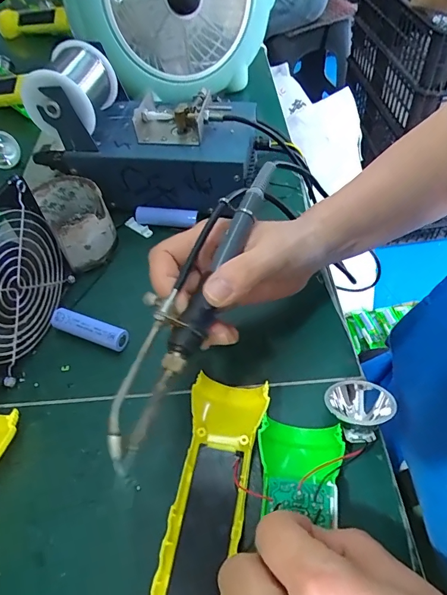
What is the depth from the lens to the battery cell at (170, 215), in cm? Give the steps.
Opposite edges: (134, 214), (196, 219)
Actual size across the line of sight ≈ 6.4 cm
Apparent size = √((196 − 134)² + (219 − 214)²) = 62 px
Focal length ≈ 390 px
Depth = focal length × actual size / apparent size = 390 × 6.4 / 62 = 40.3 cm
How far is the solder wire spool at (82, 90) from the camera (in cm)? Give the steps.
Opposite edges: (35, 124), (107, 58)
Actual size across the line of sight ≈ 9.1 cm
Apparent size = √((107 − 35)² + (124 − 58)²) = 98 px
Depth = focal length × actual size / apparent size = 390 × 9.1 / 98 = 36.2 cm
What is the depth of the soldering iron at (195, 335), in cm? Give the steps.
Opposite edges: (272, 161), (116, 473)
Actual size across the line of sight ≈ 20.8 cm
Apparent size = √((272 − 116)² + (473 − 161)²) = 349 px
Depth = focal length × actual size / apparent size = 390 × 20.8 / 349 = 23.2 cm
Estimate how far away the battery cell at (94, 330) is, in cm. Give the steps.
Opposite edges: (52, 315), (128, 343)
Actual size across the line of sight ≈ 6.7 cm
Apparent size = √((128 − 52)² + (343 − 315)²) = 81 px
Depth = focal length × actual size / apparent size = 390 × 6.7 / 81 = 32.3 cm
